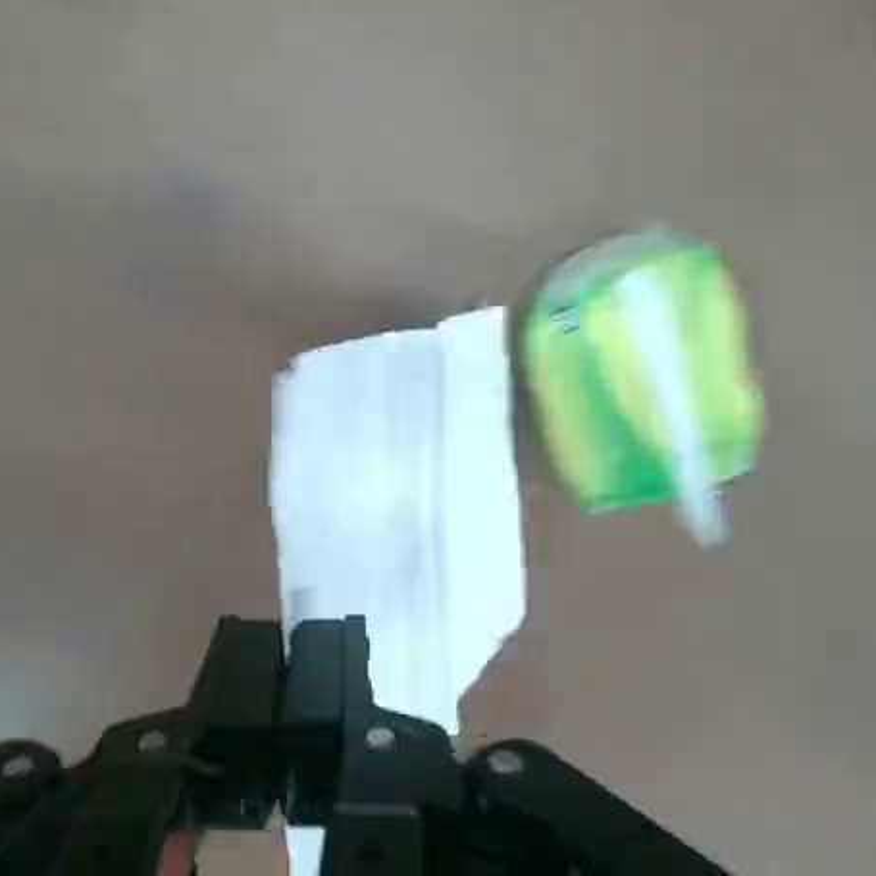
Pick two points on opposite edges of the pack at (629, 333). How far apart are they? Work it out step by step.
Actual size ≈ 14.6 cm
Edges: (608, 239), (669, 501)
Size in the image = √((669 - 608)² + (501 - 239)²) = 269 px
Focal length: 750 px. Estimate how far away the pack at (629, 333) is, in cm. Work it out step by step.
Depth = focal length × actual size / size in the image = 750 × 14.6 / 269 = 40.7 cm
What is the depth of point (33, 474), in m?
0.458
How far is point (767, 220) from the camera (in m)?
0.418
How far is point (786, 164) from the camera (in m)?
0.410
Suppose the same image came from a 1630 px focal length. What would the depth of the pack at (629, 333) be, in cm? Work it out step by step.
Depth = focal length × actual size / size in the image = 1630 × 14.6 / 269 = 88.5 cm
